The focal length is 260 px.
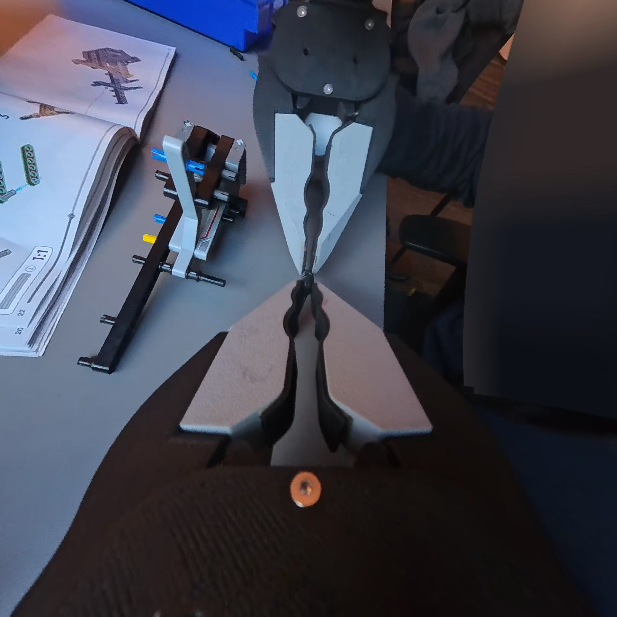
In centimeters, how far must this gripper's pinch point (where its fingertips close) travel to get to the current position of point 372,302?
8.3

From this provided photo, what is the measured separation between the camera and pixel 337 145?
0.549 feet

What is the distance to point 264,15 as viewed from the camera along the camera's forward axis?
0.35m

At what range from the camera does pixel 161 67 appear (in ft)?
0.96

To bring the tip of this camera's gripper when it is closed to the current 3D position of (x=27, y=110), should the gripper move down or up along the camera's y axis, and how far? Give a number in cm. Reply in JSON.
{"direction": "up", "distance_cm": 12.2}

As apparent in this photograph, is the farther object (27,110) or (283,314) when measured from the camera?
(27,110)

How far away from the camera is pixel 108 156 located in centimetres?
18.9

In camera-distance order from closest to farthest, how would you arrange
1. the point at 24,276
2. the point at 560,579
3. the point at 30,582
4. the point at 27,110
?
the point at 560,579
the point at 30,582
the point at 24,276
the point at 27,110

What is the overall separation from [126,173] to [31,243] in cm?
9.0

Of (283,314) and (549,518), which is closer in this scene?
(283,314)

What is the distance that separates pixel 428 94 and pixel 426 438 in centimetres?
105.0

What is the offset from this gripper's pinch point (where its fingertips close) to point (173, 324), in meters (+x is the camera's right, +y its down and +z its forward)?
(-0.085, 0.025, 0.011)

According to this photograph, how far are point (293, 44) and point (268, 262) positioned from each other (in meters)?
0.13

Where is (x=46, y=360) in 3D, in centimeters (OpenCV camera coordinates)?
(-13.9, 2.7, 13.7)

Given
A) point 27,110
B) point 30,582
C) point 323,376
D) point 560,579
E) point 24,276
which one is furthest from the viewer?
point 27,110

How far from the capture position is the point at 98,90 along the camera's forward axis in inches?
9.55

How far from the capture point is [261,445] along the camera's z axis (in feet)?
0.23

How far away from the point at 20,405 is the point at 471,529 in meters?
0.19

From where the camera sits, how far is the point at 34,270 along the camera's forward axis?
6.02 inches

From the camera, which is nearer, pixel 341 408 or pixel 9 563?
pixel 341 408

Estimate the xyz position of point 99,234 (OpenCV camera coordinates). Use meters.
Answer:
(-0.145, -0.051, 0.179)

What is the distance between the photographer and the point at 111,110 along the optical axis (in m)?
0.23

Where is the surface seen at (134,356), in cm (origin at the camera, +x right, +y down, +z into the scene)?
(-10.0, 2.8, 14.9)

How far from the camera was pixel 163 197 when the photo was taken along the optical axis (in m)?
0.21

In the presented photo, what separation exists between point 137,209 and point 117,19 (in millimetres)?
329

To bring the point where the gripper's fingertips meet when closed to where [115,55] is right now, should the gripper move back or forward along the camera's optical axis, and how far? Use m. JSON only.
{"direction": "forward", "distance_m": 0.128}

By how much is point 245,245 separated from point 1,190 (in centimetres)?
15.0
